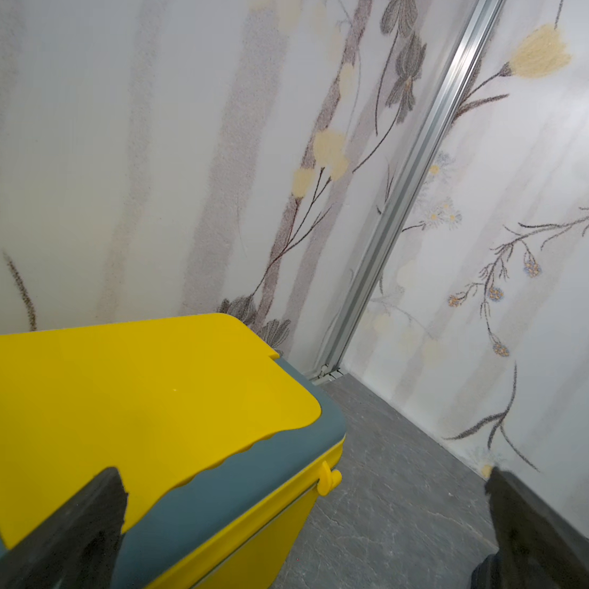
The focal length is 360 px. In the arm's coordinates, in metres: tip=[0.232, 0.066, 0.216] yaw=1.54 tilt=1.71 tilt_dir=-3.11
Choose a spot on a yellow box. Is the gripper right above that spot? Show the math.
Yellow box: at (96, 405)
Where the gripper would land: below the image
Offset right in the image ≈ -0.081 m
Offset up in the image ≈ 0.067 m
Image right, in the arm's axes = (cos(yaw), sin(yaw)) = (cos(1.54), sin(1.54)) = (0.031, 1.000)
Image up, in the arm's axes = (-sin(yaw), cos(yaw)) = (-1.000, 0.031)
Move = offset right × image right + offset up × image up = -0.081 × (0.031, 1.000) + 0.067 × (-1.000, 0.031) = (-0.070, -0.079) m
New position = tip + move = (0.232, 0.066) + (-0.070, -0.079) = (0.162, -0.013) m
Length of the move = √((-0.070)² + (-0.079)²) = 0.106 m
Lined up (within 0.02 m)? 0.106 ≥ 0.02, so no
